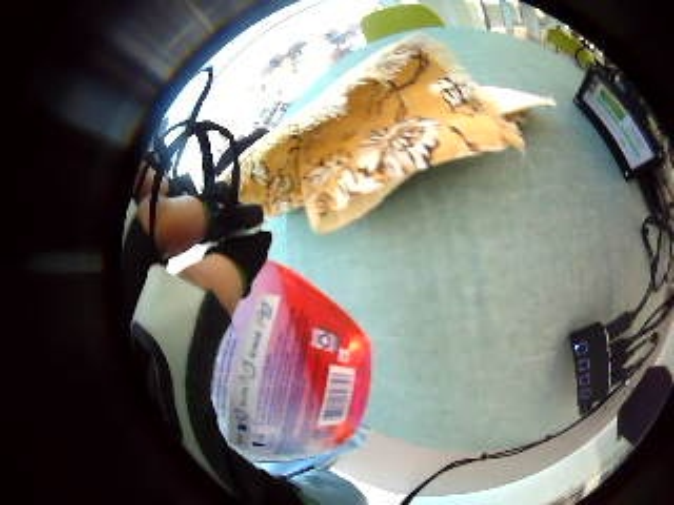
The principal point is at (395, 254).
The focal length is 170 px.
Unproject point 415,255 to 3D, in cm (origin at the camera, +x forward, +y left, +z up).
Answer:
(16.2, -2.0, -0.1)

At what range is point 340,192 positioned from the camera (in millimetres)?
123

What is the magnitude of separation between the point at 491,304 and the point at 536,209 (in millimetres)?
95

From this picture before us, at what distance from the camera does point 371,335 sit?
18.1cm

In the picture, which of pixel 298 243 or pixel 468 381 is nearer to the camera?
pixel 468 381

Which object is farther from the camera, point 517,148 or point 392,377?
point 392,377

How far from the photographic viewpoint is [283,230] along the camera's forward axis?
25.2cm

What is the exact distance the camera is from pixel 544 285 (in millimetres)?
113

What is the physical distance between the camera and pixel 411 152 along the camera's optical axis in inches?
4.14

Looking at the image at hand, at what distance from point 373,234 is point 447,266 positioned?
0.269 ft

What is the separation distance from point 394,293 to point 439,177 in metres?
0.12

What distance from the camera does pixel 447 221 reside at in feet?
0.49

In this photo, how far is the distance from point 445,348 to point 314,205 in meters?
0.18

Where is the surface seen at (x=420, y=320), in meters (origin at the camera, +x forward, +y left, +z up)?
(0.159, -0.024, -0.065)

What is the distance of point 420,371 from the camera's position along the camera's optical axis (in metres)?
0.16

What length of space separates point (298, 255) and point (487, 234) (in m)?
0.25

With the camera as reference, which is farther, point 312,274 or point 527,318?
point 312,274

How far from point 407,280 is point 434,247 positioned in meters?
0.04

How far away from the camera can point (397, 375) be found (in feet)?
0.55

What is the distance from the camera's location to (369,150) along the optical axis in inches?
4.63

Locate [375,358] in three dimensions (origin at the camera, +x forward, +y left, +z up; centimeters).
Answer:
(17.9, 2.3, -12.3)

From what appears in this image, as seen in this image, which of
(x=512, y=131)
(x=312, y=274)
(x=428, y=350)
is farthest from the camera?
(x=312, y=274)

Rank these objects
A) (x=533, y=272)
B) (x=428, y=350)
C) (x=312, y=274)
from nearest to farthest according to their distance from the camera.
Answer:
1. (x=533, y=272)
2. (x=428, y=350)
3. (x=312, y=274)
